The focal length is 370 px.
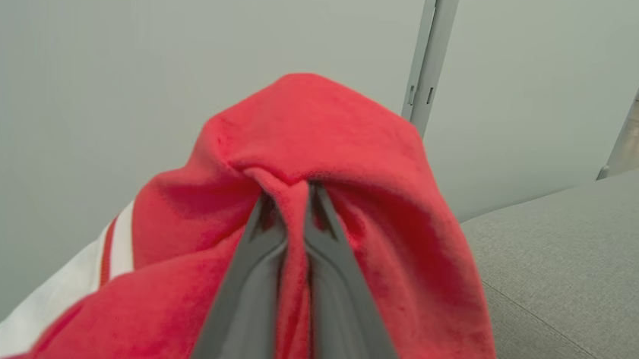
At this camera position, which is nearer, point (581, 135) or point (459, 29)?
point (459, 29)

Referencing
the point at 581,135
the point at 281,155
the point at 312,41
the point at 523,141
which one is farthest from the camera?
the point at 581,135

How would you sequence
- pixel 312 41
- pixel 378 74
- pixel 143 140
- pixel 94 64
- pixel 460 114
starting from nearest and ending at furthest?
pixel 94 64, pixel 143 140, pixel 312 41, pixel 378 74, pixel 460 114

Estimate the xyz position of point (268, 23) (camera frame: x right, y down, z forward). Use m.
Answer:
(-0.074, -0.232, 0.538)

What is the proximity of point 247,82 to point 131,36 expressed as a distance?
17.6 centimetres

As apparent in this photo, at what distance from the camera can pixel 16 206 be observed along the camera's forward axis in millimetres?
452

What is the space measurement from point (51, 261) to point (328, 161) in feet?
1.904

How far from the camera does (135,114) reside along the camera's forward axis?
0.488m

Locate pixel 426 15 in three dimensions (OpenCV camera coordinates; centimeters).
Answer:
(20.0, -30.6, 69.6)

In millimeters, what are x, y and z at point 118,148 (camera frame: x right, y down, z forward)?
(-280, -44, 495)

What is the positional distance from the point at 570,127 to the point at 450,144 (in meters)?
0.509

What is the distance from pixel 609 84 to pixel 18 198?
1493 millimetres

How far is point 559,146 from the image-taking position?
1159 mm

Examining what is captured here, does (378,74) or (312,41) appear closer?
(312,41)

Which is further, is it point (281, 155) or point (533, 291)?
point (533, 291)

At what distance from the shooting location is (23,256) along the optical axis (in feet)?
1.584

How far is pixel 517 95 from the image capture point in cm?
94.0

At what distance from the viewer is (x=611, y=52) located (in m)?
1.094

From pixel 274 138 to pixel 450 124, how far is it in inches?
32.27

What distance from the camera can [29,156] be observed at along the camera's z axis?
0.437 meters

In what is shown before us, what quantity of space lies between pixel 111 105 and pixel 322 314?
0.500m

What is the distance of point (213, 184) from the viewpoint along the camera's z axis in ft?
0.338

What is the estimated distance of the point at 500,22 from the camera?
802 mm
